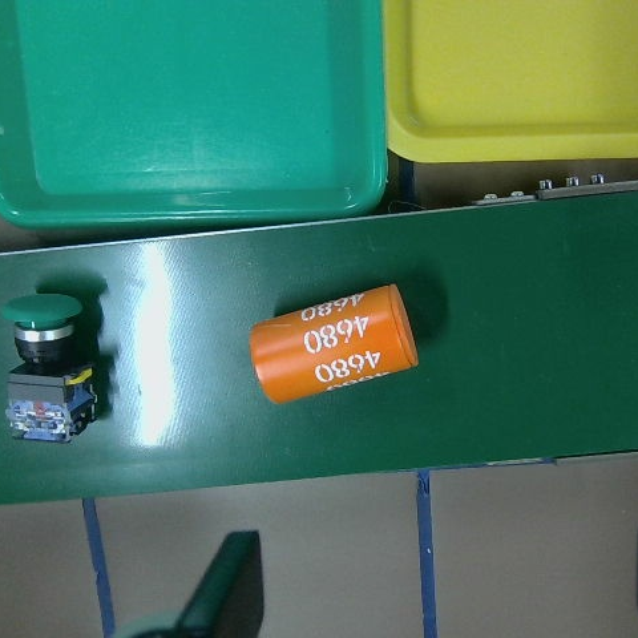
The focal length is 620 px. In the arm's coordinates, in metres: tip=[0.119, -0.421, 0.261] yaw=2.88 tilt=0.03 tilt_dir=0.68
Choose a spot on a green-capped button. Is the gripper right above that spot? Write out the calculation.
Green-capped button: at (35, 311)
Going straight down, the gripper lands at: (427, 374)
Error right in the picture ≈ -0.211 m
Error up in the picture ≈ 0.044 m
Picture right, in the arm's axes = (cos(yaw), sin(yaw)) = (cos(2.88), sin(2.88)) = (-0.966, 0.259)
Picture up, in the arm's axes = (-sin(yaw), cos(yaw)) = (-0.259, -0.966)
Move = error right · picture right + error up · picture up = -0.211 · (-0.966, 0.259) + 0.044 · (-0.259, -0.966) = (0.192, -0.097) m
Target = tip + move = (0.119, -0.421) + (0.192, -0.097) = (0.311, -0.518) m
Distance to move = √(0.192² + (-0.097)²) = 0.215 m
Lined up (within 0.02 m)? 0.215 ≥ 0.02, so no
